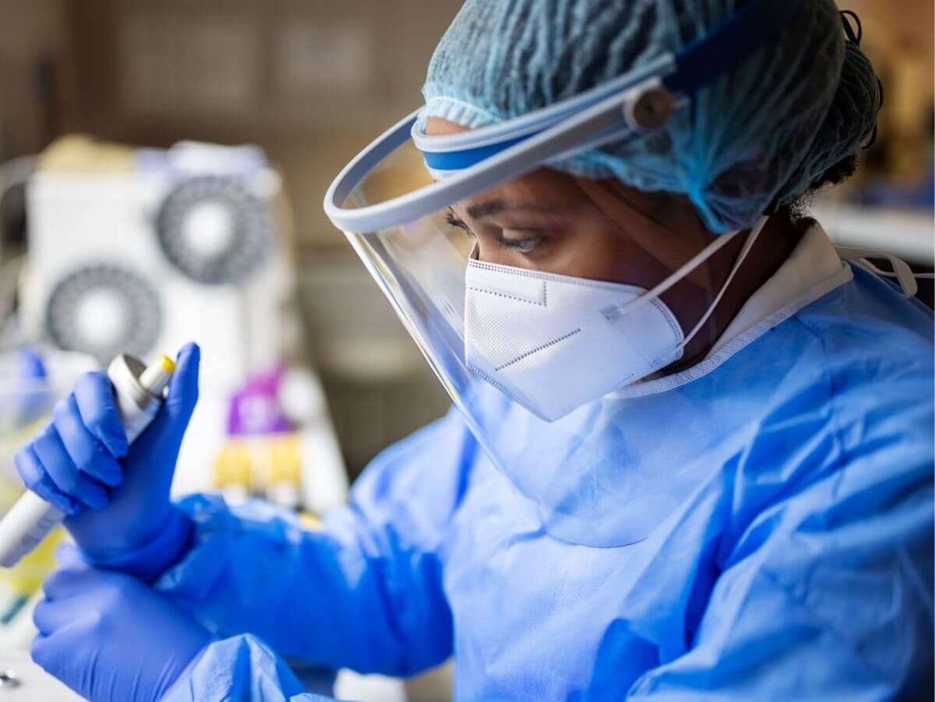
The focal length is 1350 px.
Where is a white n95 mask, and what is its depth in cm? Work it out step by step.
Pixel: (574, 329)
Endpoints: (464, 349), (714, 307)
Apparent span = √((714 − 464)² + (349 − 307)²) = 254 px
Physical span ≈ 12.2 cm
Distance = focal length × physical span / apparent span = 1350 × 12.2 / 254 = 64.8 cm
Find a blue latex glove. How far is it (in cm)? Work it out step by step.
Pixel: (115, 473)
Endpoints: (106, 375), (115, 568)
Apparent span = √((115 − 106)² + (568 − 375)²) = 193 px
Physical span ≈ 10.8 cm
Distance = focal length × physical span / apparent span = 1350 × 10.8 / 193 = 75.5 cm
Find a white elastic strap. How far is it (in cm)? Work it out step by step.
Pixel: (695, 264)
Endpoints: (620, 313), (767, 217)
Apparent span = √((767 − 620)² + (313 − 217)²) = 176 px
Physical span ≈ 8.2 cm
Distance = focal length × physical span / apparent span = 1350 × 8.2 / 176 = 62.9 cm
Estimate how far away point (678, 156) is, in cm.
59.0
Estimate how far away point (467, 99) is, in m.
0.616
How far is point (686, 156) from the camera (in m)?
0.591
